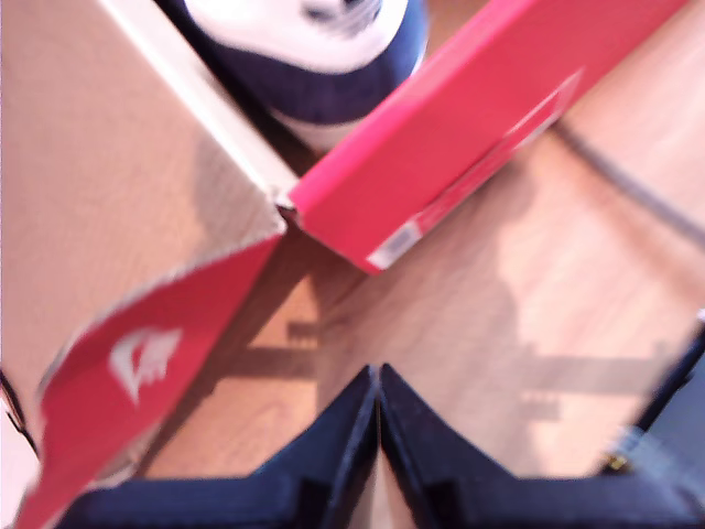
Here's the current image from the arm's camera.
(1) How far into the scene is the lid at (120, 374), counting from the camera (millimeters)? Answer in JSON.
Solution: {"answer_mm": 104}
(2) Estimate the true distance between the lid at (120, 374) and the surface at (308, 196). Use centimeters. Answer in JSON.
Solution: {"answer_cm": 5.5}
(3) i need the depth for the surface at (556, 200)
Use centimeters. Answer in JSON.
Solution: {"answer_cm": 20.3}
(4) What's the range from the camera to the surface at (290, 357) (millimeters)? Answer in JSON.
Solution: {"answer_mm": 221}
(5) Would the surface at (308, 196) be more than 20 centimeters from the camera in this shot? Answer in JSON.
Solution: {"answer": false}
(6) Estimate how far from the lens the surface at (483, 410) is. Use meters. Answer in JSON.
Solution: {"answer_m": 0.202}
